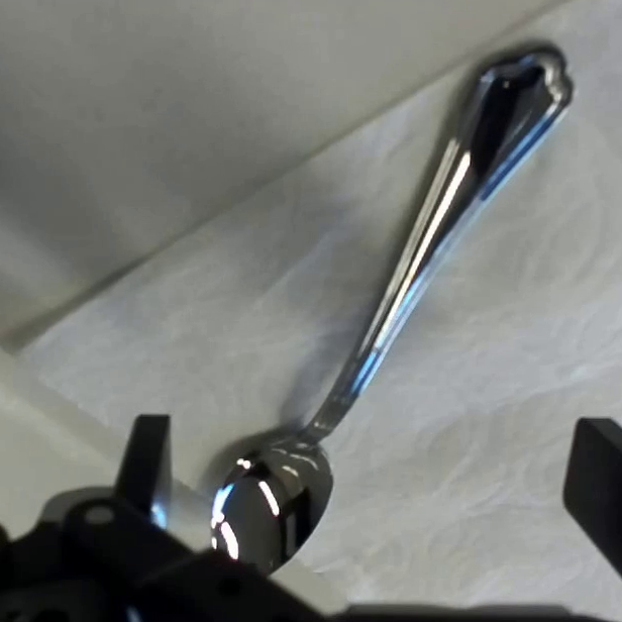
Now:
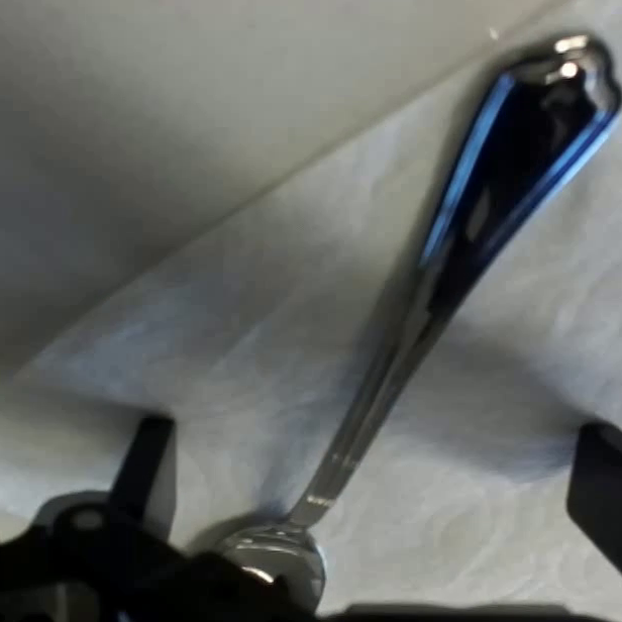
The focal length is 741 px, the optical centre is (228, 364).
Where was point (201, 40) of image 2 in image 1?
out of view
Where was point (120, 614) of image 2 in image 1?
on the gripper
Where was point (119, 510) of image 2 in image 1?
on the gripper
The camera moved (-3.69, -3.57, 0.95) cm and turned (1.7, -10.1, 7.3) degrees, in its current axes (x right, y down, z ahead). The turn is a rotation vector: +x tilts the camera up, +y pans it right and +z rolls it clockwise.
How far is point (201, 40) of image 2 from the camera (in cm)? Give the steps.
Match in image 1: out of view, so can't triangulate
Depth ≈ 10.2 cm
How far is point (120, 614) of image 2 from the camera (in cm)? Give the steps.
Match in image 1: it moves with the camera, so can't triangulate
Depth ≈ 10.0 cm
